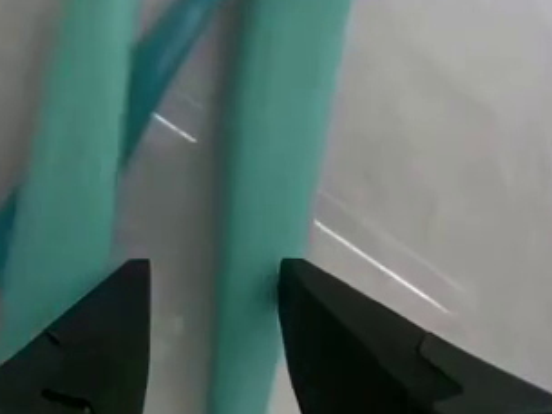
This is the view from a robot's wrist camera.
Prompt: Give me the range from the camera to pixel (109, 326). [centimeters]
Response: Maybe 7.3 cm.

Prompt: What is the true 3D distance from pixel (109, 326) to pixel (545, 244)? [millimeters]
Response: About 122 mm apart.

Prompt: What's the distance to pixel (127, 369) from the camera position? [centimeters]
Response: About 7.3 cm.

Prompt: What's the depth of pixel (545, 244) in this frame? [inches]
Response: That's 6.3 in.

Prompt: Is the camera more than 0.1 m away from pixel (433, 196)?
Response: yep

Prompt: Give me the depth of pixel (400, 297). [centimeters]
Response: Somewhere near 14.6 cm.

